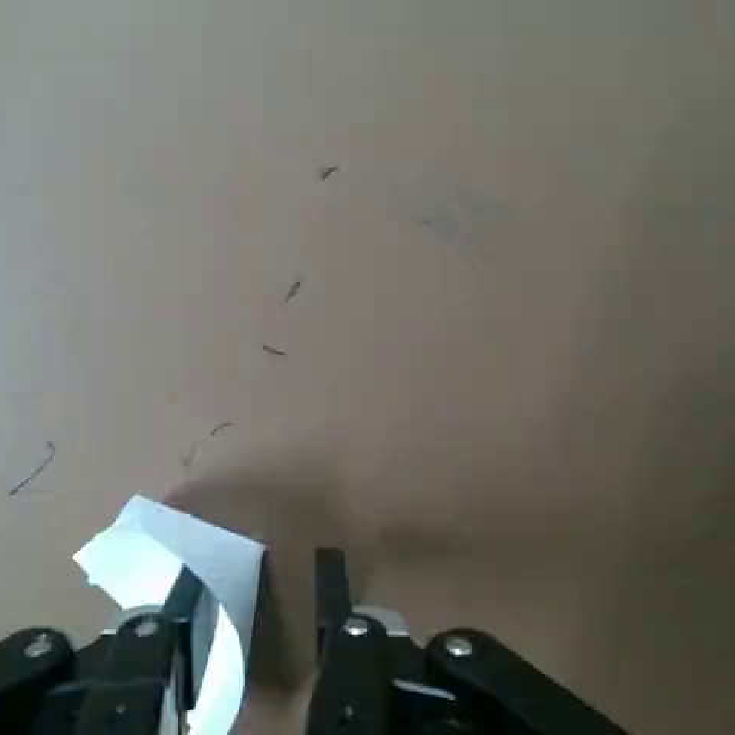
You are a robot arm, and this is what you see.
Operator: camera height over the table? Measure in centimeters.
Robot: The lens's height over the table is 17.6 cm.
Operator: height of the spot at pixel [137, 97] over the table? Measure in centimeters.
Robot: Measured up from the table, the spot at pixel [137, 97] is at 0.0 cm.
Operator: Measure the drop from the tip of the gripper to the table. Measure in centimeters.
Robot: The tool tip's height over the table is 2.3 cm.
